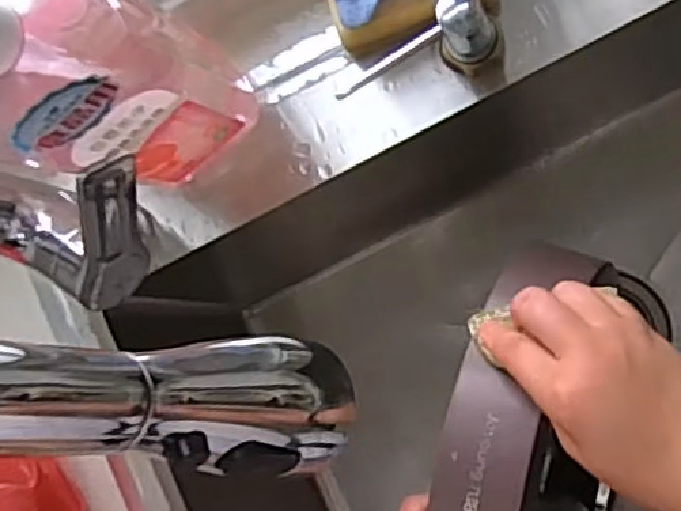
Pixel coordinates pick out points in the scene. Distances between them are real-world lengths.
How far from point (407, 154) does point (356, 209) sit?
0.232 ft

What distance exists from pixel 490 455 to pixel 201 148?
0.255m

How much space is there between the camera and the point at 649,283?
70.8 centimetres

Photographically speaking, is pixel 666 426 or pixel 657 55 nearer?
pixel 666 426

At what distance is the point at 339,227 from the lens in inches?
31.64

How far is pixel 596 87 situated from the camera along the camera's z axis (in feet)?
2.524

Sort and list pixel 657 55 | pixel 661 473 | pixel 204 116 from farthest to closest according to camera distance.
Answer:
1. pixel 657 55
2. pixel 204 116
3. pixel 661 473

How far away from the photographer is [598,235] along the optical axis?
725mm

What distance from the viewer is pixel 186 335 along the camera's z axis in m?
0.765

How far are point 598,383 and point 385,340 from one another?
378 mm

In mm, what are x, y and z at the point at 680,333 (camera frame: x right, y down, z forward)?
(296, 68, 698)

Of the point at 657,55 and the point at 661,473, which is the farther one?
the point at 657,55

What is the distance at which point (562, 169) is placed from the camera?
28.86 inches

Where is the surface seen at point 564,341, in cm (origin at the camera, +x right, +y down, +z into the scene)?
(10.8, 4.1, 39.1)

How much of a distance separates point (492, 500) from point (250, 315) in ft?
1.311

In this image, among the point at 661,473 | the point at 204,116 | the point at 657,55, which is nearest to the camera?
the point at 661,473

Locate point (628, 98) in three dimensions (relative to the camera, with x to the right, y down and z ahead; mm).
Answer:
(269, -146, 762)

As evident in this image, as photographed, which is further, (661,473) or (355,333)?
(355,333)

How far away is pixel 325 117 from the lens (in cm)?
58.1

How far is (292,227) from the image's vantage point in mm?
791

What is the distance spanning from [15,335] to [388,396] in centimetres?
30.1

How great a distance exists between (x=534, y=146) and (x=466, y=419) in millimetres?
413

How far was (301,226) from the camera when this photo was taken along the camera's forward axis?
0.793m
